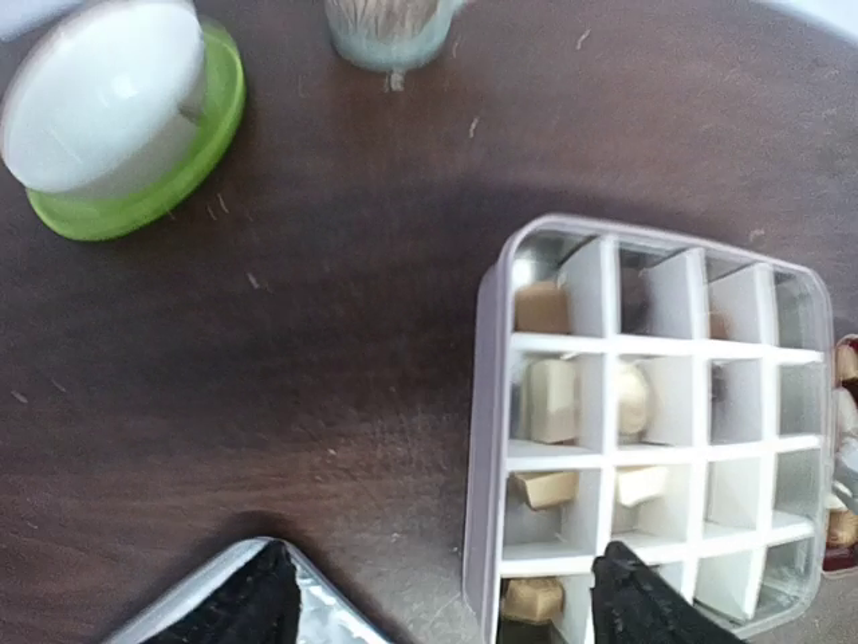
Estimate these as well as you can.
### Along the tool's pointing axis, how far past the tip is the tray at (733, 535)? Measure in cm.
4.9 cm

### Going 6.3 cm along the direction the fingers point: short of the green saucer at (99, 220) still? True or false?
True

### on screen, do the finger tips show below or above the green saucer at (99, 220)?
Below

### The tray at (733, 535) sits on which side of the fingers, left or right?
Right

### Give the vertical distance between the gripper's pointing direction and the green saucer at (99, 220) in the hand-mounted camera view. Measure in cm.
6.5 cm up

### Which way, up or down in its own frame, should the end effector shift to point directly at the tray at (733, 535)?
Down

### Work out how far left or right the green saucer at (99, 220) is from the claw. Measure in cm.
18.1 cm to the left

